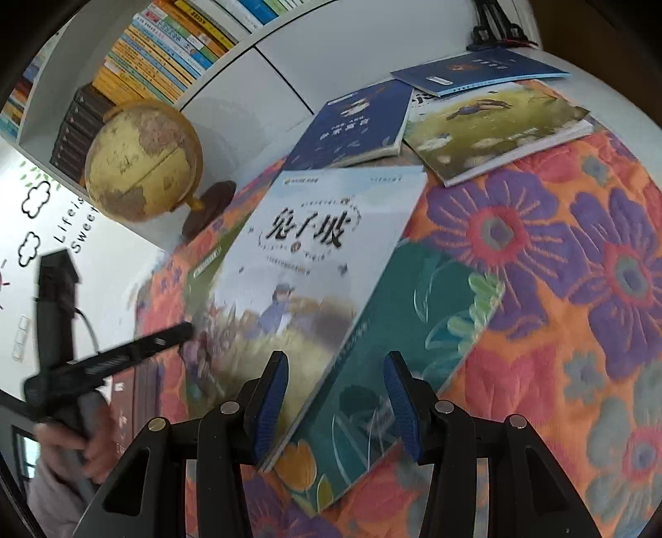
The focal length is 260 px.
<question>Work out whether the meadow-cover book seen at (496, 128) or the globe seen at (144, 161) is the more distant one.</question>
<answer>the globe</answer>
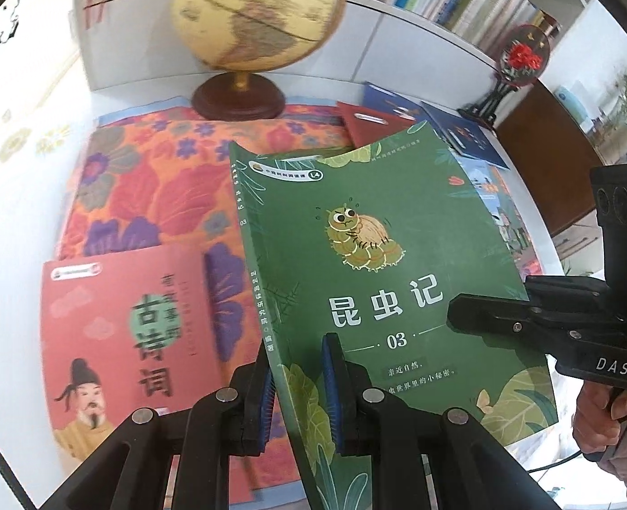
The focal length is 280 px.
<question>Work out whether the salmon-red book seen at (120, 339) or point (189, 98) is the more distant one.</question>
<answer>point (189, 98)</answer>
